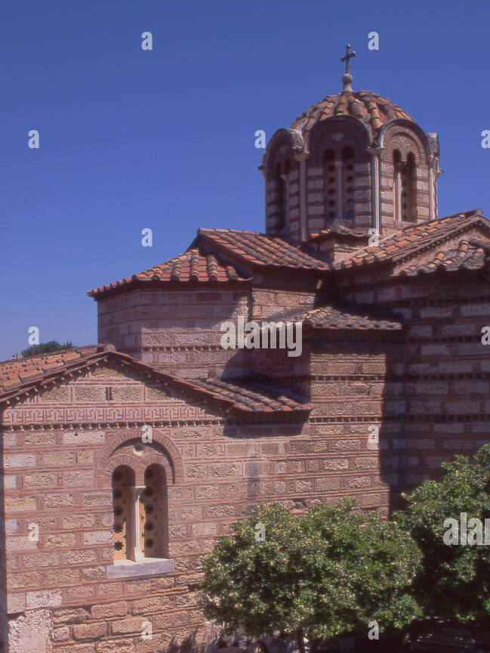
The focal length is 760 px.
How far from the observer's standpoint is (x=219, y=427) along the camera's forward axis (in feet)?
35.6

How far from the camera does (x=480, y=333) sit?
38.2 feet

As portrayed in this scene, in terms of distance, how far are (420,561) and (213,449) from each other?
322cm

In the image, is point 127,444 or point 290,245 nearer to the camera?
point 127,444

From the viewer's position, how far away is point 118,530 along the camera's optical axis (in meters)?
10.3

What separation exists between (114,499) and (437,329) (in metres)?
5.63

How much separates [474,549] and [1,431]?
6.05 m

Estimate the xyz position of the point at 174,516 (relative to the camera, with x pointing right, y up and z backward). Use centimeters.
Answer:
(-98, -261, -1039)

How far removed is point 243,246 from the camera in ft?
45.7

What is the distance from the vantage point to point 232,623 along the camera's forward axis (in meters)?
8.95

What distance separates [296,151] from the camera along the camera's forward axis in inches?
606

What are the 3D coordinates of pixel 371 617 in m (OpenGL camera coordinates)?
(1.50, -3.47, -8.90)

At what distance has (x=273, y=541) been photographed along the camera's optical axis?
8.98 metres

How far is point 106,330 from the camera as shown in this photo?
14.1m

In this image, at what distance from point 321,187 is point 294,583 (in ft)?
29.0

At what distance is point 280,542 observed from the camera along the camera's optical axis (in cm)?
893

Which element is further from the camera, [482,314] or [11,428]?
[482,314]

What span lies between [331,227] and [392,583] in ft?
23.6

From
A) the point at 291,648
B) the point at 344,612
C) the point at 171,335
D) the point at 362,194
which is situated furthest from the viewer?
the point at 362,194

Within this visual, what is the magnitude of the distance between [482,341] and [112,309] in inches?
252

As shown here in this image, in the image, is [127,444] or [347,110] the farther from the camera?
[347,110]

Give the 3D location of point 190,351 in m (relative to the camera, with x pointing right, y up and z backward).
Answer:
(-0.91, -0.43, -12.87)

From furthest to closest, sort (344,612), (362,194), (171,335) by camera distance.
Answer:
(362,194)
(171,335)
(344,612)
